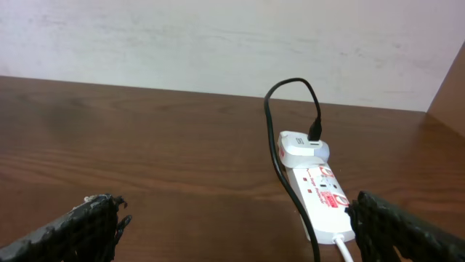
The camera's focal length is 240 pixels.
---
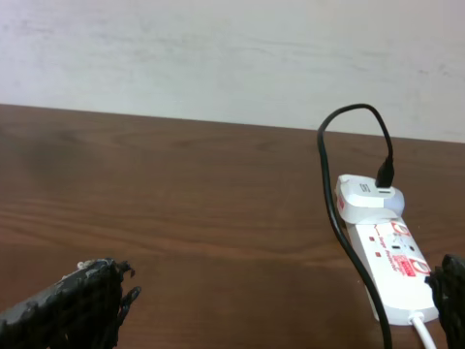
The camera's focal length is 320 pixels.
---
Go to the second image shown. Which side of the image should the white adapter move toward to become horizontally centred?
left
